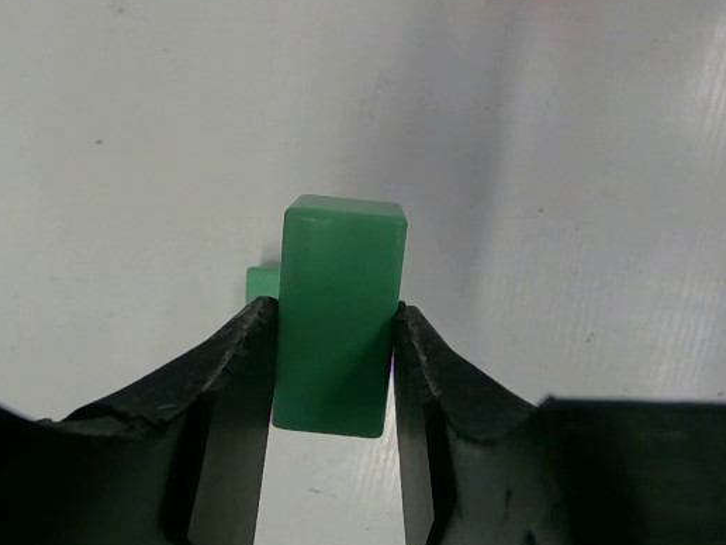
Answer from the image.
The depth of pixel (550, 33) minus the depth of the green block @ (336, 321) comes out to 0.166 m.
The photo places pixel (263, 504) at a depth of 0.343 m.
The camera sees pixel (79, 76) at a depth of 0.335 m.
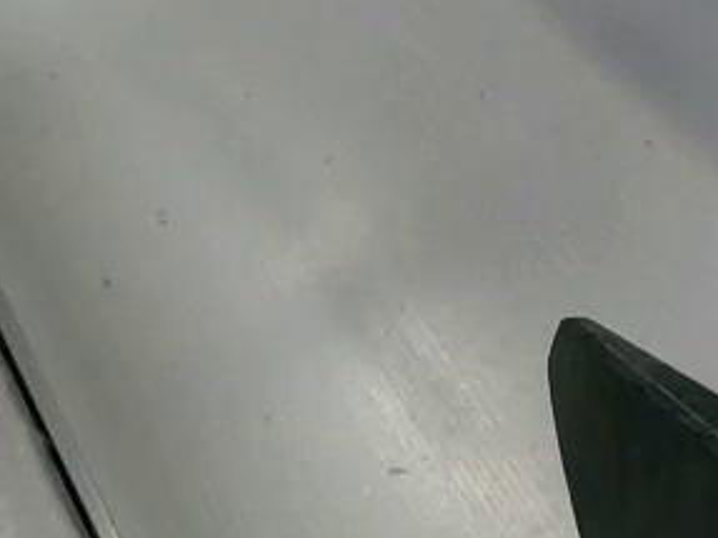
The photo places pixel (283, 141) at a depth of 0.468 m.
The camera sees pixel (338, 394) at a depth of 0.411 m.
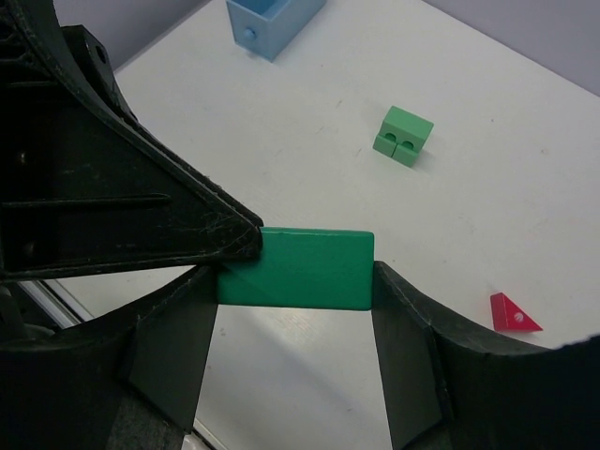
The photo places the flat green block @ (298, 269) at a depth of 0.139 m.
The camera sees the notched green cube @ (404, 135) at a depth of 0.468 m.
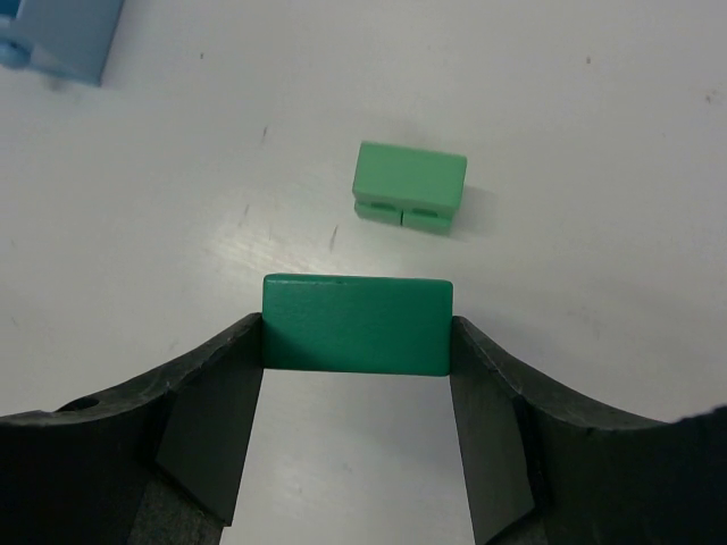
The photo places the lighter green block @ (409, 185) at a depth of 0.242 m.
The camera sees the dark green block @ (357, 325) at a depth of 0.139 m.
